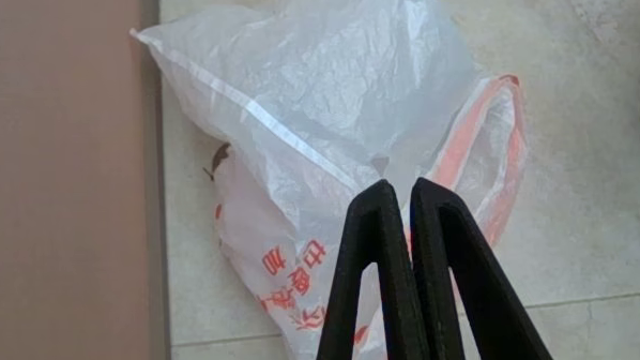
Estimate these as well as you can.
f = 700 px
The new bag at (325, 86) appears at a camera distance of 0.58 m.
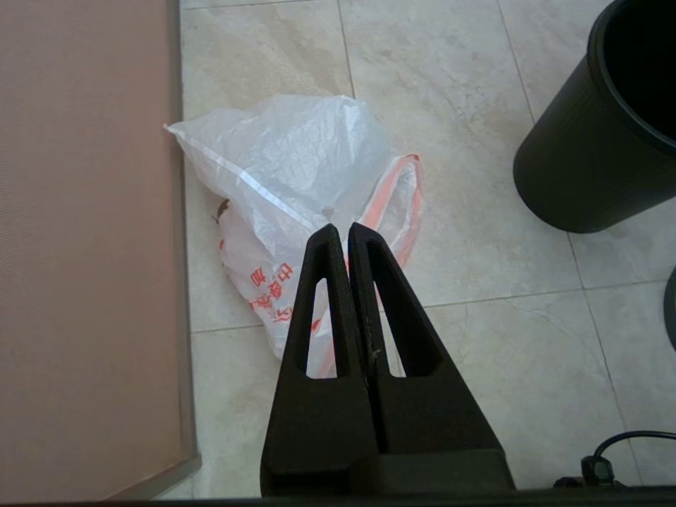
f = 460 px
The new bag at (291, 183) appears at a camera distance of 0.57 m.
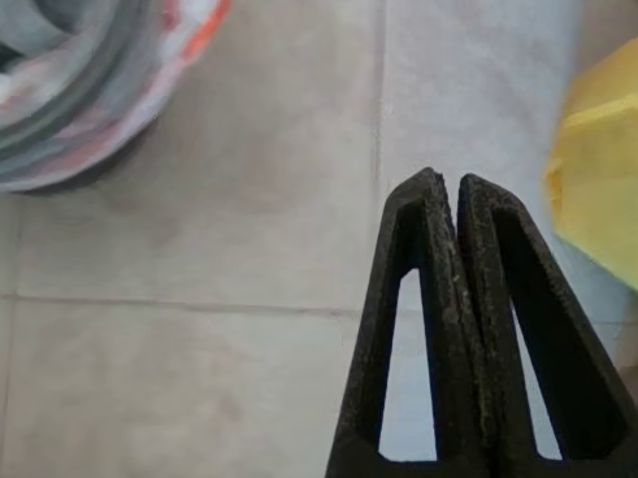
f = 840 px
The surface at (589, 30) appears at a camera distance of 0.76 m.
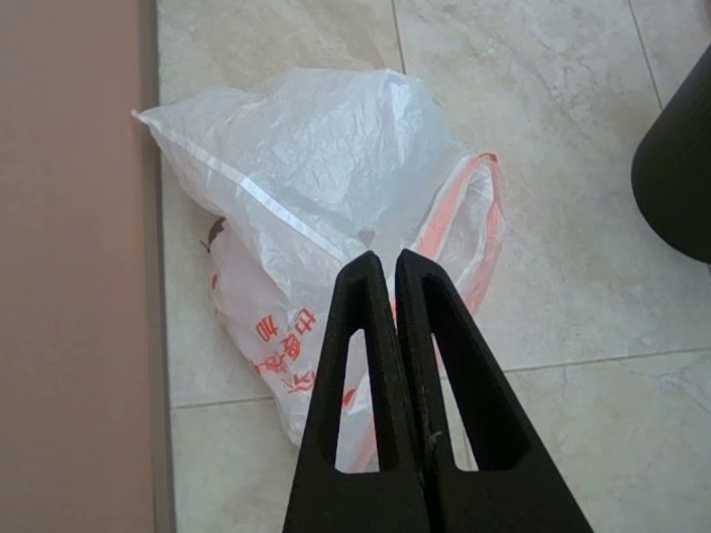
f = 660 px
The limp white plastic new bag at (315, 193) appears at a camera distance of 0.57 m.
